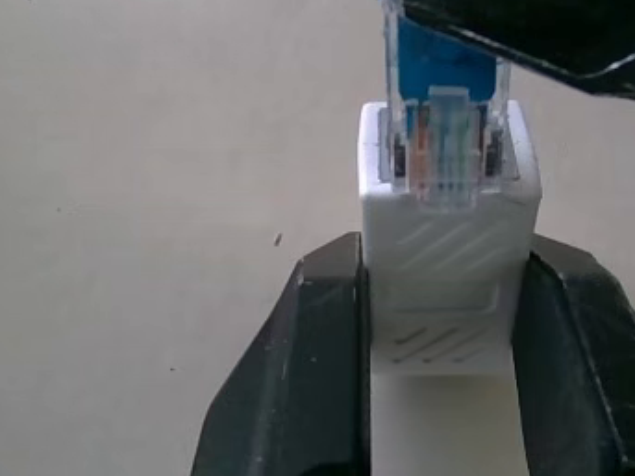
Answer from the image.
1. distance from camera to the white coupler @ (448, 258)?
Maybe 84 millimetres.
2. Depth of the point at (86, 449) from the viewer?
It's roughly 106 millimetres from the lens.
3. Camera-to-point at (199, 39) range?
Roughly 132 millimetres.
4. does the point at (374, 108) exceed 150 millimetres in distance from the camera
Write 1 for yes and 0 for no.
0
